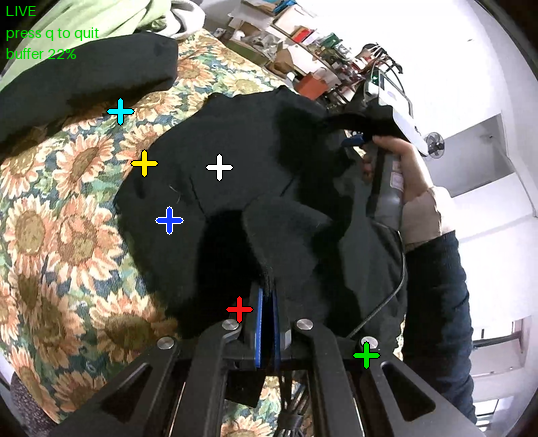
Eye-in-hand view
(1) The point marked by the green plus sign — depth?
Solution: Around 5.4 centimetres.
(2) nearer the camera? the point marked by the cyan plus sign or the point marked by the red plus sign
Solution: That would be the point marked by the red plus sign.
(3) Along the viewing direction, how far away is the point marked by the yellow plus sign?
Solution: Roughly 14.1 centimetres from the viewpoint.
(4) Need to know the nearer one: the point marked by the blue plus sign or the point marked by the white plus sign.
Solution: The nearer one is the point marked by the blue plus sign.
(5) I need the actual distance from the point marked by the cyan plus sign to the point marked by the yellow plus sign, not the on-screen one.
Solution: Approximately 10.8 centimetres.
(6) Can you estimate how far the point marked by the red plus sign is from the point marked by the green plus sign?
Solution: approx 5.7 centimetres
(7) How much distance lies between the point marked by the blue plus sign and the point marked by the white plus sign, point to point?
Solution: Just about 6.8 centimetres.
